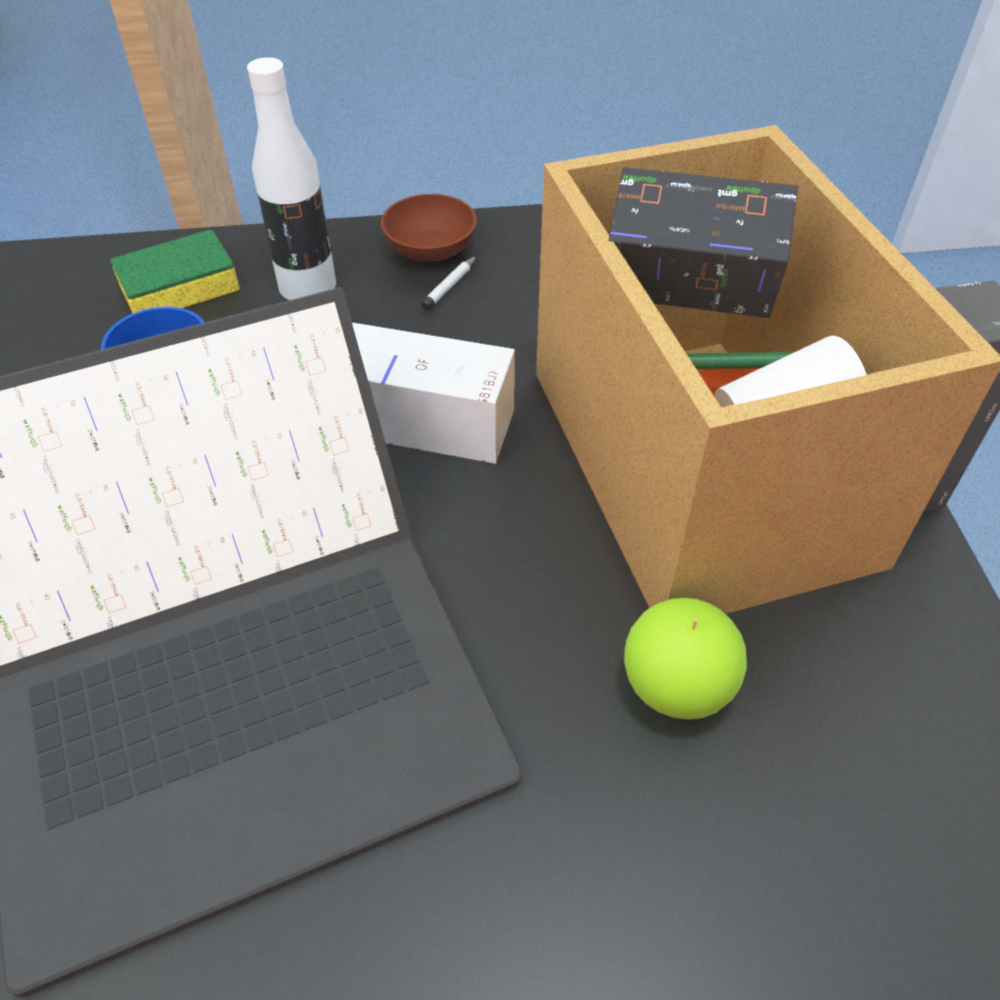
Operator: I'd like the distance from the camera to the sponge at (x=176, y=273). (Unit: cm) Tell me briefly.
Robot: Roughly 94.5 cm from the viewpoint.
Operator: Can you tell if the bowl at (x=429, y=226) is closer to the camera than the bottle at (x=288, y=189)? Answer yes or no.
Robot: No
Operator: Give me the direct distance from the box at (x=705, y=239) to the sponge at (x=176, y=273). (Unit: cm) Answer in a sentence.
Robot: My estimate is 55.4 cm.
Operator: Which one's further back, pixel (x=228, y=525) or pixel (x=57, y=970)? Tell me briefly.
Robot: Probably pixel (x=228, y=525).
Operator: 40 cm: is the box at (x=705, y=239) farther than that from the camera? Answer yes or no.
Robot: Yes
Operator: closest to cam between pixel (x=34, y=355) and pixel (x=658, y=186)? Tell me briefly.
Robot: Pixel (x=658, y=186), it seems.
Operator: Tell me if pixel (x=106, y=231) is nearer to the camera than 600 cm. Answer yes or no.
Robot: Yes
